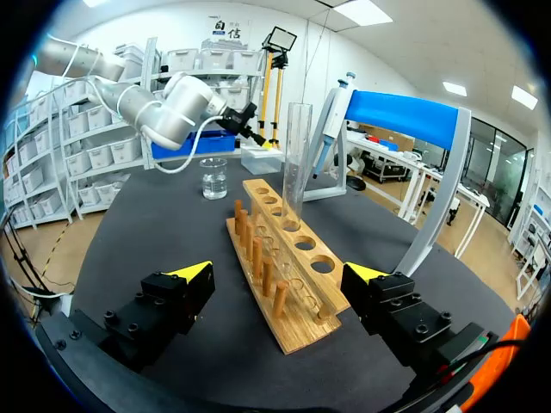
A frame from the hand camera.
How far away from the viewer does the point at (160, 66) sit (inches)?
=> 48.1 inches
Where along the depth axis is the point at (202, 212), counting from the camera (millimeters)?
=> 355 millimeters
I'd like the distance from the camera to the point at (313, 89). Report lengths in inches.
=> 93.3 inches
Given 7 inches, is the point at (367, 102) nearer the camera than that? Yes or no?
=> No
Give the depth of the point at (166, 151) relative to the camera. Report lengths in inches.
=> 56.2 inches
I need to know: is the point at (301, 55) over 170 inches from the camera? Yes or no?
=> No
